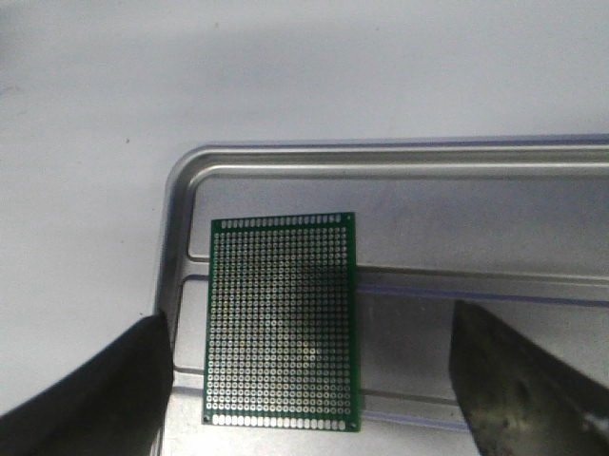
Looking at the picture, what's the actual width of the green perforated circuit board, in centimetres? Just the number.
6.0

